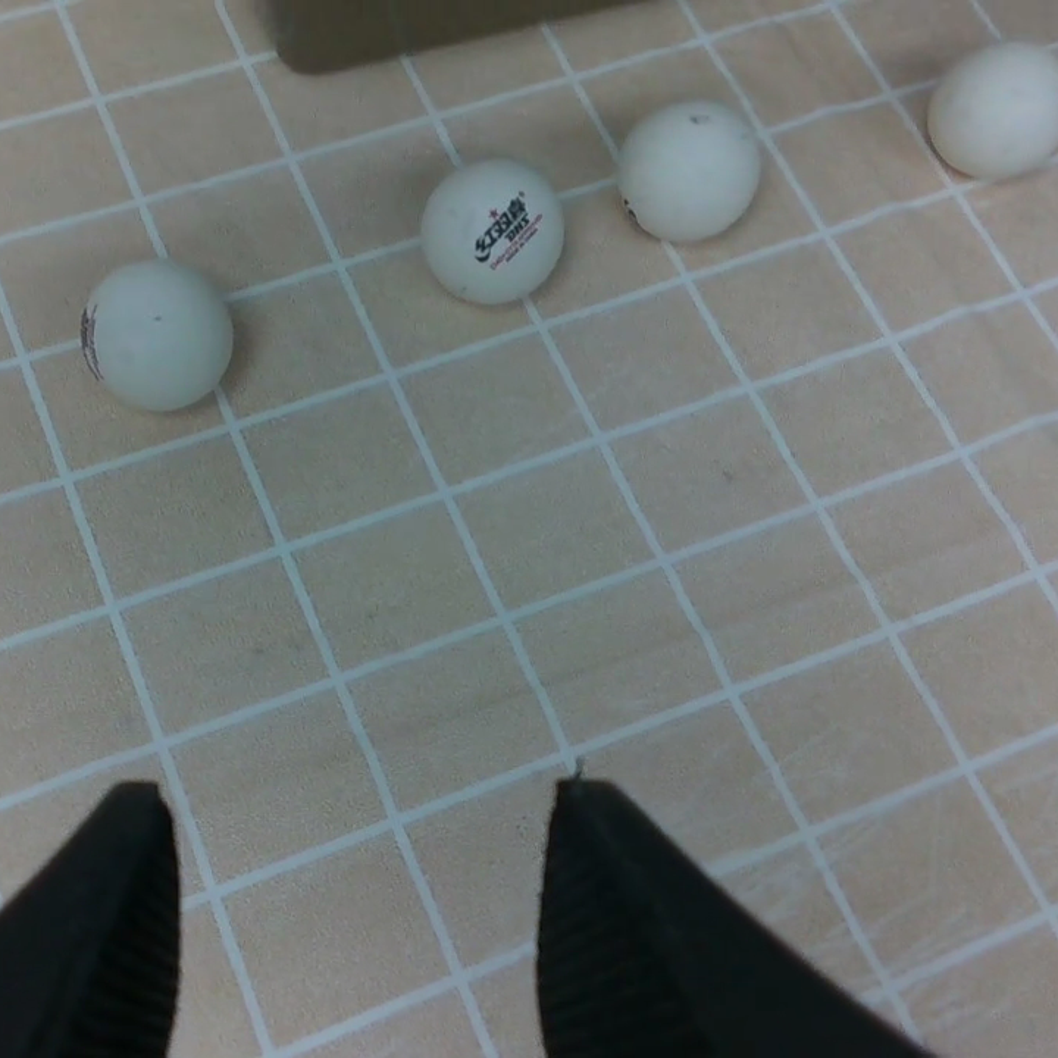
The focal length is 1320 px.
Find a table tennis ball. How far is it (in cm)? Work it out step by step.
Pixel: (159, 328)
Opposite edges: (103, 280), (212, 389)
Span in pixels = √((212 - 103)² + (389 - 280)²) = 154 px
Actual span ≈ 3.9 cm
Distance = focal length × actual span / span in pixels = 1320 × 3.9 / 154 = 33.4 cm
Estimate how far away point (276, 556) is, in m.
0.35
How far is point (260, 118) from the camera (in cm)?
41.0
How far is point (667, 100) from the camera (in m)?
0.42
